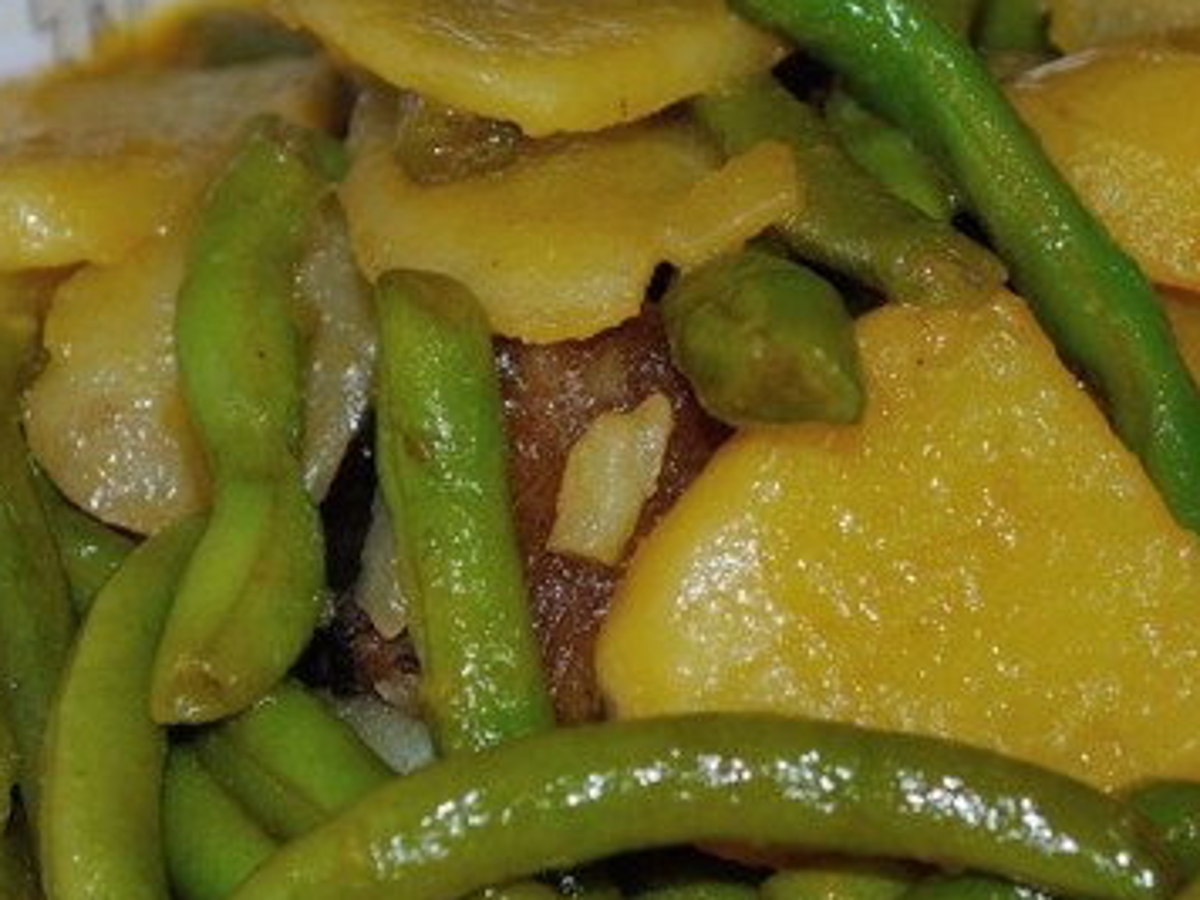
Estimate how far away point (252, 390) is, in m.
0.432
